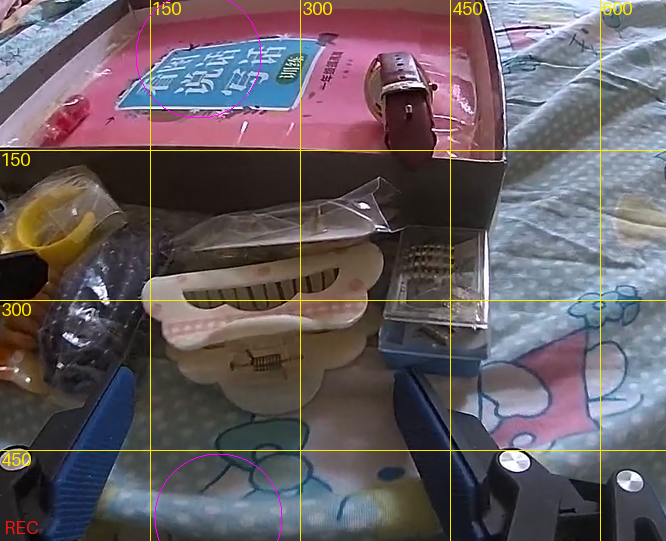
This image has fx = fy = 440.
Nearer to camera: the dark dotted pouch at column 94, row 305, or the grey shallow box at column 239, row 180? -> the dark dotted pouch
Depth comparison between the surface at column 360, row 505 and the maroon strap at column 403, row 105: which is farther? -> the maroon strap at column 403, row 105
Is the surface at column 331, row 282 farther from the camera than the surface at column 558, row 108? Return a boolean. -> false
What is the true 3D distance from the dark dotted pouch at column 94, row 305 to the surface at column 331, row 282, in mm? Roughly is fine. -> 77 mm
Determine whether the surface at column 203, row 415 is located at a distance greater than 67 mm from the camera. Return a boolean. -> true
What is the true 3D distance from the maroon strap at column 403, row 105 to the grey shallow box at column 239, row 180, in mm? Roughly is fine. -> 67 mm
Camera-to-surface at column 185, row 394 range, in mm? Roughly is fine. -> 131 mm
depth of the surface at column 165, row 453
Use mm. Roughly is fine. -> 120 mm
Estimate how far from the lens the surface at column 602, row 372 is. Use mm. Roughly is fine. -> 122 mm
